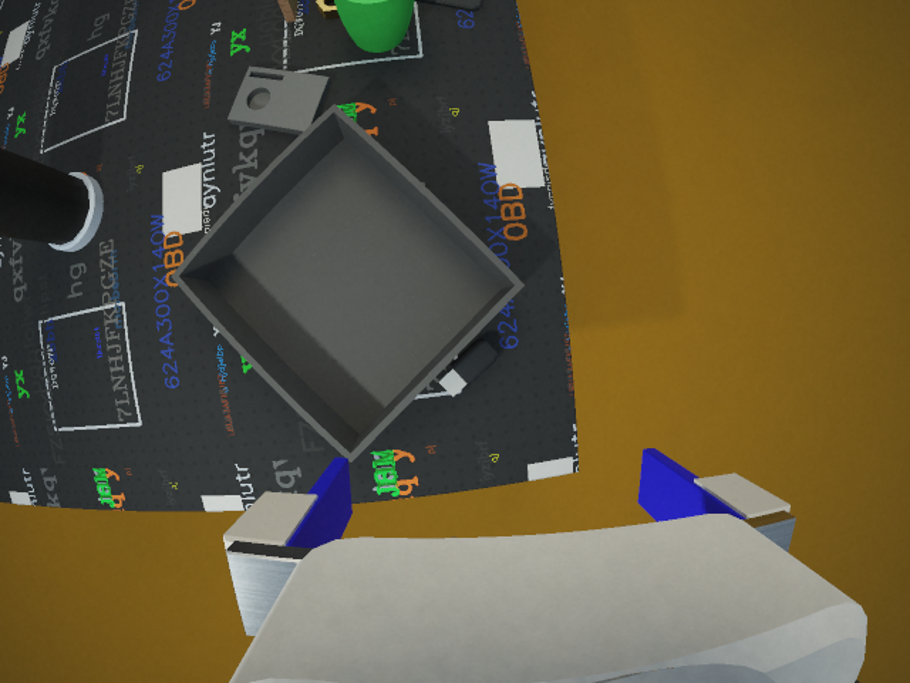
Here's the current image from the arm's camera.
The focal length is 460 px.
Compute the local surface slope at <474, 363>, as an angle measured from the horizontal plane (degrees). 0°
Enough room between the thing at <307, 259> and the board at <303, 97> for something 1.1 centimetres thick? Yes
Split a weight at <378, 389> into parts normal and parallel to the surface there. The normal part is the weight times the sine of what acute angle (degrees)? 90°
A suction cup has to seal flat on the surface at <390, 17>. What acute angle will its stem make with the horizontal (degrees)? 3°
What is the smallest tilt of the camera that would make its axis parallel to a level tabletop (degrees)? 84°
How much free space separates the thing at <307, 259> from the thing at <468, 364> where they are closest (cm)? 0.9 centimetres
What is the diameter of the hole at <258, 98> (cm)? 2.6 centimetres
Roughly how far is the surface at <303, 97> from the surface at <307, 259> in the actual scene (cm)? 16.4 centimetres
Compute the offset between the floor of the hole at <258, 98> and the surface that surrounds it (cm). 1.1 centimetres
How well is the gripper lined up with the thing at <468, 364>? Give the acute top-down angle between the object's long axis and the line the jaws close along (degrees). 42°
